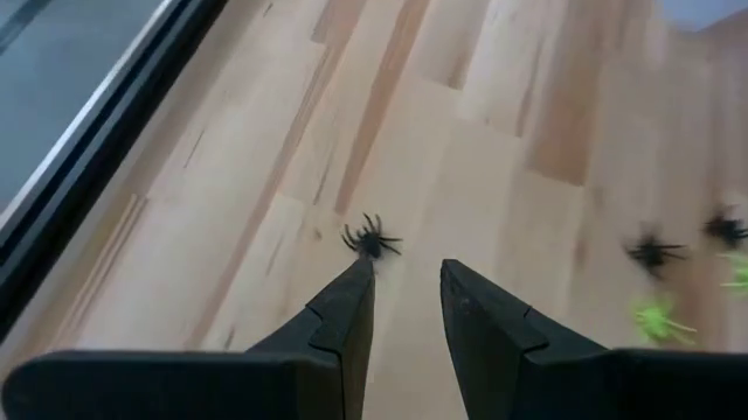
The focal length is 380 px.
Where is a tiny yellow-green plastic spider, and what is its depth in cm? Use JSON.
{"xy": [660, 328], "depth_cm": 20.8}
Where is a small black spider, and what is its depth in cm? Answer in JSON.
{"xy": [367, 245], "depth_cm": 21.9}
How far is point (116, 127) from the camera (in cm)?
22.4
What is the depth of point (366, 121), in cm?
24.9
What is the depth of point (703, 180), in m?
0.243
